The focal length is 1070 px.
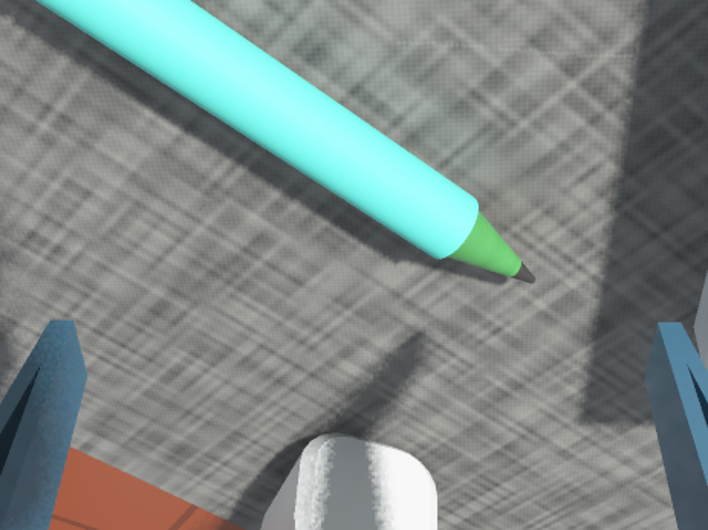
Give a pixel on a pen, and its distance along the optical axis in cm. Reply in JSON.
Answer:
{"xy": [240, 86], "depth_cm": 13.8}

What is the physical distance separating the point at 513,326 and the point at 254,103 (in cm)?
6.5

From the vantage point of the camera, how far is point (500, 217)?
164 mm

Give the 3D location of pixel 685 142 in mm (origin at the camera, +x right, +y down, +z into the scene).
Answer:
(47, -17, 152)

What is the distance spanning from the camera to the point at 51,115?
0.511ft

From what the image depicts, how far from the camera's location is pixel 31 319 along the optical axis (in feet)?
0.612

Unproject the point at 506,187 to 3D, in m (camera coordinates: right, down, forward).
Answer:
(0.023, -0.012, 0.160)

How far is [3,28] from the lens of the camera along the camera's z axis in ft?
0.480

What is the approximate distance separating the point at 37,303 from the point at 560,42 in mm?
98

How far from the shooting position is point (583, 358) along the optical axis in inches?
7.30

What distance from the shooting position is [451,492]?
21.6cm

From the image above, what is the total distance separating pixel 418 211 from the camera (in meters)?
0.151

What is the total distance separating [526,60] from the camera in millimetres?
145
